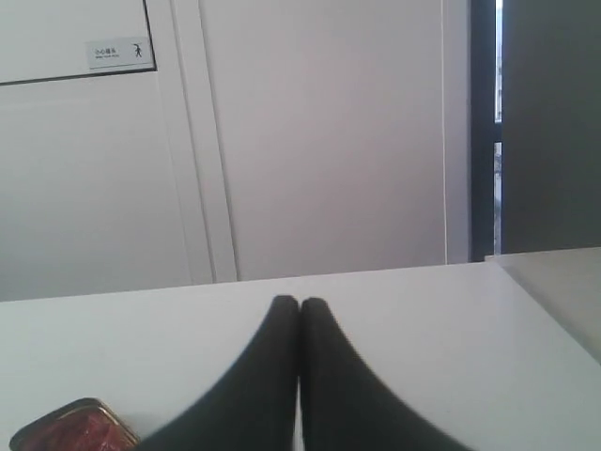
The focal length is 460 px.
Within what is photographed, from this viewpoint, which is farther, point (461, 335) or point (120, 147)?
point (120, 147)

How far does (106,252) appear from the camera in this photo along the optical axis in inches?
44.36

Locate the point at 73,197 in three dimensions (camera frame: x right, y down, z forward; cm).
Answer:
(-53.3, -1.8, 110.4)

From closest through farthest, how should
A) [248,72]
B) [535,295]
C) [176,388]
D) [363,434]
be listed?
[363,434] → [176,388] → [535,295] → [248,72]

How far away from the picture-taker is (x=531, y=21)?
0.86 m

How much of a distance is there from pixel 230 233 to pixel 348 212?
0.28m

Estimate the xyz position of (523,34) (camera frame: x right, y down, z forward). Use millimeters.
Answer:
(424, -323, 885)

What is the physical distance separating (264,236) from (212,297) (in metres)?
0.39

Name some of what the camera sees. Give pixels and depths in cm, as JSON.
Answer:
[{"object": "red ink tin", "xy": [70, 427], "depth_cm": 43.6}, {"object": "small sign", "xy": [121, 54], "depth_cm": 102.4}]

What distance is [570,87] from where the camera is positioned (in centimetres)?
79.9

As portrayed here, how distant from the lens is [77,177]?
3.584 feet

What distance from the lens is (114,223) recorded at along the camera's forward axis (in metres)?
1.11

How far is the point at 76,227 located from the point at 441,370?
94.0 cm

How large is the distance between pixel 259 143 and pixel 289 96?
0.405ft

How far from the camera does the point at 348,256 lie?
1.08m

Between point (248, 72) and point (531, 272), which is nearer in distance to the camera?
point (531, 272)

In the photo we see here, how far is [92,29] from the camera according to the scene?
1016 mm

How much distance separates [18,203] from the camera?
111.7 cm
